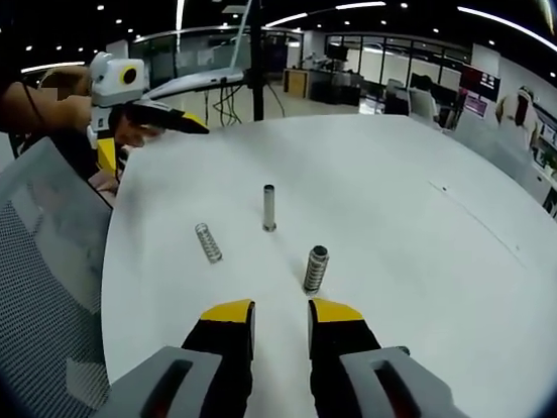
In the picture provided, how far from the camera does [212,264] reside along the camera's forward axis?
0.698ft

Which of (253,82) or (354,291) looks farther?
(253,82)

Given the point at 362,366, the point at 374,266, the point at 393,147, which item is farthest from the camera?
the point at 393,147

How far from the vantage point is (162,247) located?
0.225 metres

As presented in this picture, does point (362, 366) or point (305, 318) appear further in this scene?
point (305, 318)

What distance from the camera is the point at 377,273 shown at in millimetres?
206

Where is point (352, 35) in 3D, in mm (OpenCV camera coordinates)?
(2216, -5068, 4456)

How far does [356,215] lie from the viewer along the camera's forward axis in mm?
282

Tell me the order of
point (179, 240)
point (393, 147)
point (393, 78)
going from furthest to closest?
point (393, 78), point (393, 147), point (179, 240)

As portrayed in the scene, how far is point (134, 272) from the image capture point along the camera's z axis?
19.3 centimetres

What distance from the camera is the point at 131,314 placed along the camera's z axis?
0.153 metres

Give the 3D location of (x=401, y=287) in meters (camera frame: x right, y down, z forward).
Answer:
(0.130, 0.083, 0.189)

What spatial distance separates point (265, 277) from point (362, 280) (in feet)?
0.327

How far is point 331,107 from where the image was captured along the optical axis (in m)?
4.214

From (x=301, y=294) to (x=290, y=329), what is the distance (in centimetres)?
3.8

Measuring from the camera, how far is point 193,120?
0.271 m

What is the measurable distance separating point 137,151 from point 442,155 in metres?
0.900

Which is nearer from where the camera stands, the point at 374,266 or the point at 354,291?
the point at 354,291

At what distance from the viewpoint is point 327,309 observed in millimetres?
93

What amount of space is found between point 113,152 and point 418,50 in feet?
21.396

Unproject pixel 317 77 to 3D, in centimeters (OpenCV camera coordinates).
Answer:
(92.5, -307.8, 427.1)

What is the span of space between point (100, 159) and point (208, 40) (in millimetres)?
5910

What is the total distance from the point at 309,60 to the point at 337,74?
1082 mm
